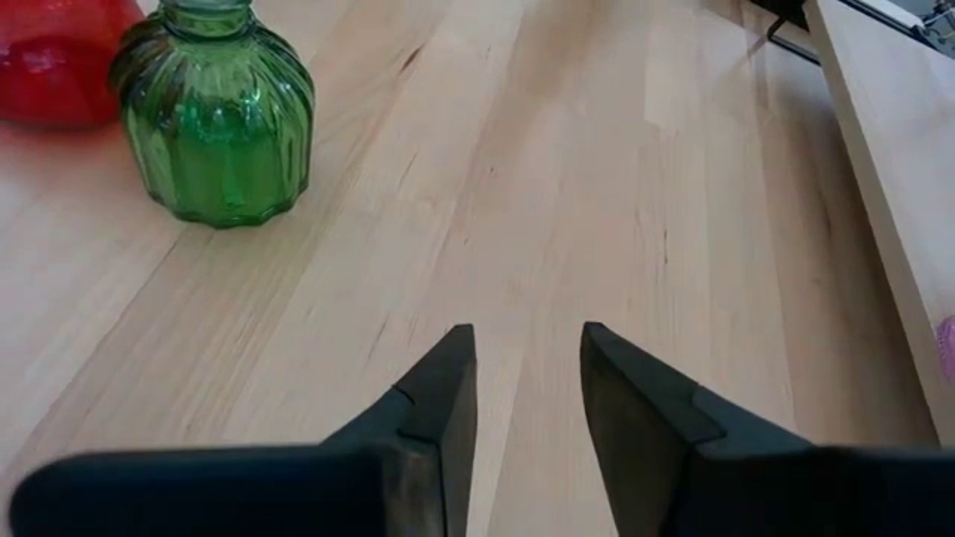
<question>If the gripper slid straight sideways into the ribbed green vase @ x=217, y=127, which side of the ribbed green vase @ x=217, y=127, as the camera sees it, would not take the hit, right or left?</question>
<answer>left</answer>
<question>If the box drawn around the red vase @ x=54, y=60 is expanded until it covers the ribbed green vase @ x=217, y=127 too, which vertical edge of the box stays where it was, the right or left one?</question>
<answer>left</answer>
